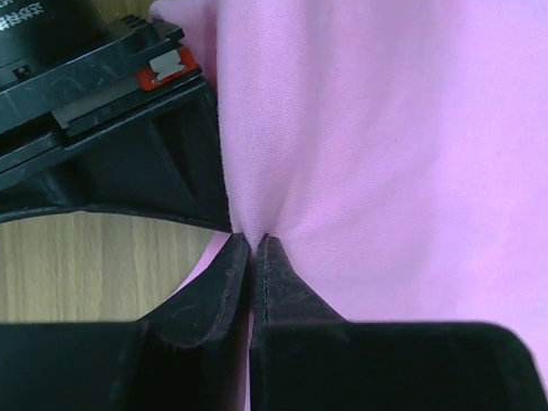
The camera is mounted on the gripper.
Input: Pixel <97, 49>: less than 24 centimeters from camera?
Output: yes
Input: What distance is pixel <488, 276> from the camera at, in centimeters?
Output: It's roughly 20.0 centimeters from the lens.
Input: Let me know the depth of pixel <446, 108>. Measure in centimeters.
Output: Approximately 18.7 centimeters.
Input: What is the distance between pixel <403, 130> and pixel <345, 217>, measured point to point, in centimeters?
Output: ~4.5 centimeters
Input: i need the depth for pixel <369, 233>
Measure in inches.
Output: That's 7.5 inches.
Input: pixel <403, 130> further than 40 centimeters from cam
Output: no
